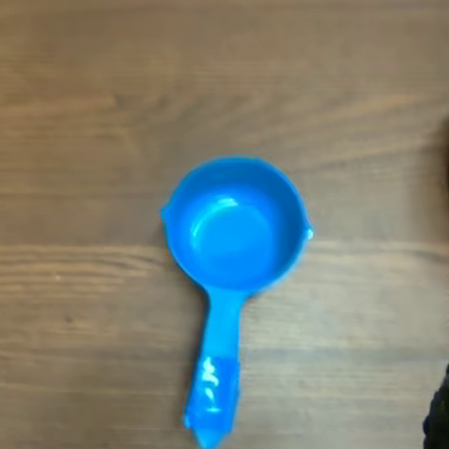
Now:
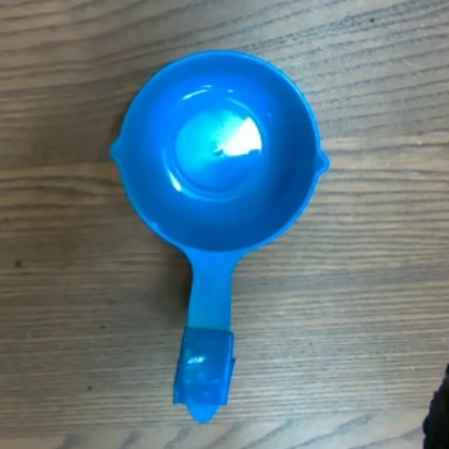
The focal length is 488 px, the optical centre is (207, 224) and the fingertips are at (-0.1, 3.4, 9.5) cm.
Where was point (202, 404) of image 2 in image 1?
[208, 430]
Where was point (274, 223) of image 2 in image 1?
[275, 270]
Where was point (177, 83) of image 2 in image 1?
[209, 177]
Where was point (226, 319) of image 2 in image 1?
[235, 353]
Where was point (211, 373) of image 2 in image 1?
[219, 400]
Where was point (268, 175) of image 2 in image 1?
[270, 242]
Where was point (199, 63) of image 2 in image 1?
[225, 165]
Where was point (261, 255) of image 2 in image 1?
[264, 327]
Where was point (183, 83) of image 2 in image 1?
[213, 179]
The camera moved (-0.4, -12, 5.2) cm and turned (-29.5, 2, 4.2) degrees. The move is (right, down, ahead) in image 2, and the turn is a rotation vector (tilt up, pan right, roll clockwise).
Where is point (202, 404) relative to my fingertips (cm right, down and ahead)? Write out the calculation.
Match in image 1: (208, 430)
Lens distortion: small
Corrected for the turn = (208, 430) rotated by (29.5, -2, -4.2) degrees = (196, 168)
Shift in y = 168 - 404 = -236 px
Pixels from centre = 168 - 224 = -56 px
Depth = (focal length * move down - pixels from centre * move ahead) / shift = (488 * (-12) - (-56) * 5.2) / (-236) = (-5856 - (-291.2)) / (-236) = -5564.8 / (-236) = 23.6 cm
Right of the camera = (x - centre x) * depth / focal length = (202 - 207) * 23.6 / 488 = -0.2 cm
Down from the camera = (y - centre y) * depth / focal length = (404 - 224) * 23.6 / 488 = 8.7 cm
Offset = (right, down, depth) - fingertips = (-0.2, 8.7, 23.6) - (-0.1, 3.4, 9.5) = (-0.1, 5.3, 14.1) cm
If I closed now, would that point be between the fingertips? no
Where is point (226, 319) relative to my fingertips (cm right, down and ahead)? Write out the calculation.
Match in image 1: (235, 353)
Lens distortion: small
Corrected for the turn = (235, 353) rotated by (29.5, -2, -4.2) degrees = (218, 94)
Shift in y = 94 - 319 = -225 px
Pixels from centre = 94 - 224 = -130 px
Depth = (focal length * move down - pixels from centre * move ahead) / shift = (488 * (-12) - (-130) * 5.2) / (-225) = (-5856 - (-676)) / (-225) = -5180 / (-225) = 23.0 cm
Right of the camera = (x - centre x) * depth / focal length = (226 - 207) * 23.0 / 488 = 0.9 cm
Down from the camera = (y - centre y) * depth / focal length = (319 - 224) * 23.0 / 488 = 4.5 cm
Offset = (right, down, depth) - fingertips = (0.9, 4.5, 23.0) - (-0.1, 3.4, 9.5) = (1.0, 1.1, 13.5) cm
If I closed now, would that point be between the fingertips? no
